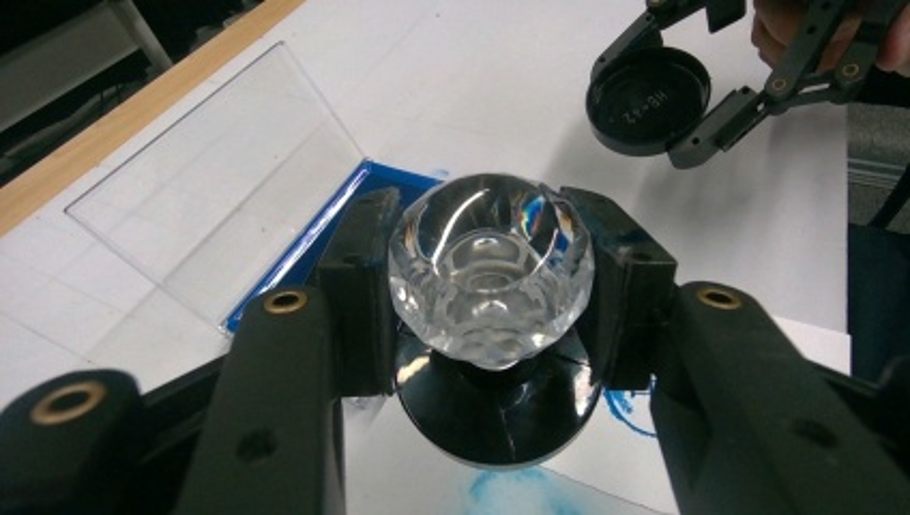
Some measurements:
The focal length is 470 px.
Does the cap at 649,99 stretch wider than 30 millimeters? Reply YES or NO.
YES.
